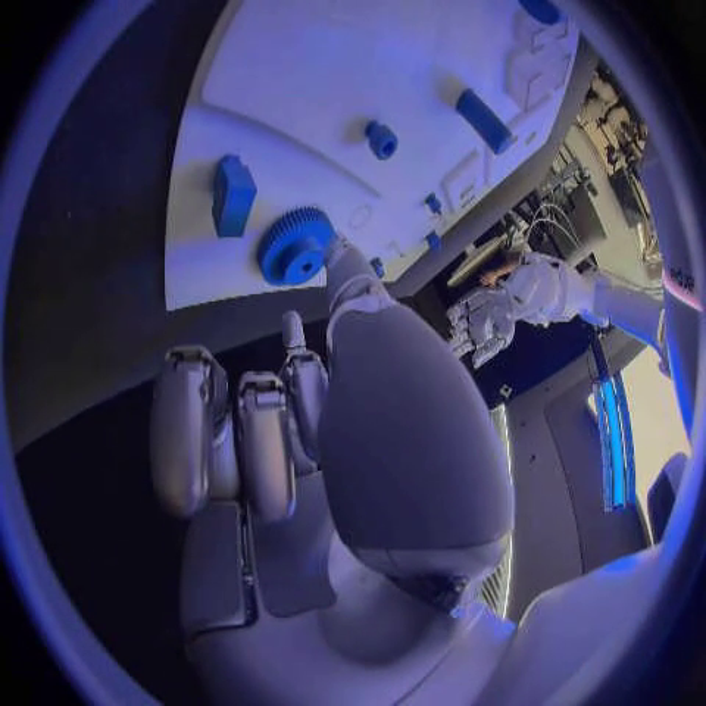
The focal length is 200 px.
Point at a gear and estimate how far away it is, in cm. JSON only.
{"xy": [297, 244], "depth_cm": 12.3}
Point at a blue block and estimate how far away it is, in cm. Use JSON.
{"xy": [234, 196], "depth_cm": 6.1}
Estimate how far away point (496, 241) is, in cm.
116.5
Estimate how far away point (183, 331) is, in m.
0.15
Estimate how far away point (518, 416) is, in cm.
177.4
